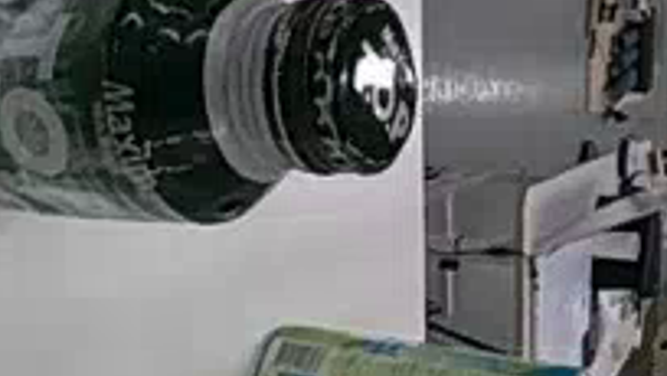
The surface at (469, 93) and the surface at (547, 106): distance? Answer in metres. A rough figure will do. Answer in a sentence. The 3D distance between the surface at (469, 93) and the surface at (547, 106) comes to 1.1 m.
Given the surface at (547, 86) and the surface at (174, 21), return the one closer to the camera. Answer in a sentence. Checking the surface at (547, 86) against the surface at (174, 21), the one with less depth is the surface at (174, 21).
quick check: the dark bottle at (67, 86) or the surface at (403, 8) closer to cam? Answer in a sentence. The dark bottle at (67, 86) and the surface at (403, 8) differ in depth, and the closer of them is the dark bottle at (67, 86).
